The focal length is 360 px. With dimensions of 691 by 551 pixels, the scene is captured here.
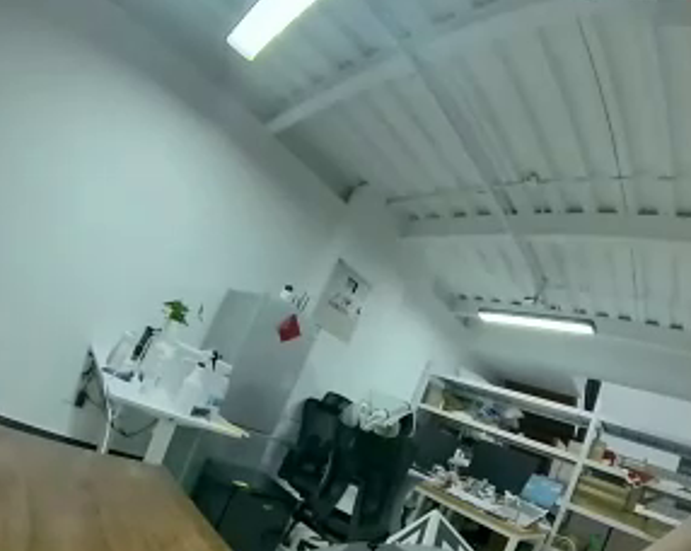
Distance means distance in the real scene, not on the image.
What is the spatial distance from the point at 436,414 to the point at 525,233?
2430 mm

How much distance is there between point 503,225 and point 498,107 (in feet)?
2.871

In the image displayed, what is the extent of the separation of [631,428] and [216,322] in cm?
363.1

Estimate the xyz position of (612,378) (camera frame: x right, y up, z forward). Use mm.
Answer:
(2958, -997, 3347)

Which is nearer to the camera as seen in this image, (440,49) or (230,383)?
(440,49)

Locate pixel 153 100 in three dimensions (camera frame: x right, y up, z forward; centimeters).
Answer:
(-125.0, 120.4, 228.7)

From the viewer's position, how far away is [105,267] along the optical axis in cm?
209.2

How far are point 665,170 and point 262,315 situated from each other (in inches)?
98.76

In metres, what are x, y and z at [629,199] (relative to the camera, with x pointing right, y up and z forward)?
(1.766, 0.572, 2.004)

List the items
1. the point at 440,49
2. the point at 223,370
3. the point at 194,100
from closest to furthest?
the point at 223,370 → the point at 440,49 → the point at 194,100

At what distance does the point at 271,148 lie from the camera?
2901 millimetres

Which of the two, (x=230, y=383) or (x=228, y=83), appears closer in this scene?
(x=230, y=383)

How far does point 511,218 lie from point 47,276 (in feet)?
10.407

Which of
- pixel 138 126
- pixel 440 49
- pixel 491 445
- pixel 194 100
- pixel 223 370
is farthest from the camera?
pixel 491 445

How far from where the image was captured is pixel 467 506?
2.182 m

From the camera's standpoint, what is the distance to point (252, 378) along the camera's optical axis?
2.174m

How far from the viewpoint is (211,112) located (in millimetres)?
2562

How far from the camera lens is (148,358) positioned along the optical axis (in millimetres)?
1705

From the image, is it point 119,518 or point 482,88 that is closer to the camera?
point 119,518

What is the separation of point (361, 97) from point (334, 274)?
135.6 centimetres

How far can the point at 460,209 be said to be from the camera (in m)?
3.092

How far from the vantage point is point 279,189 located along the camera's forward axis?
115.27 inches

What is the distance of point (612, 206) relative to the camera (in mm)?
2140
